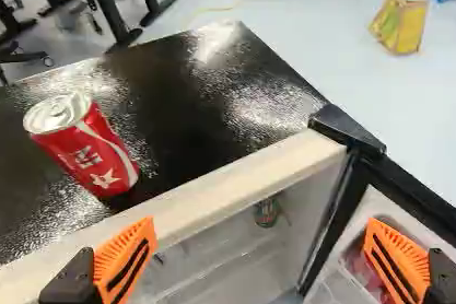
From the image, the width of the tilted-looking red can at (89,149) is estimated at 6.1 centimeters.
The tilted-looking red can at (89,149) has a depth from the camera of 25.6 centimeters.
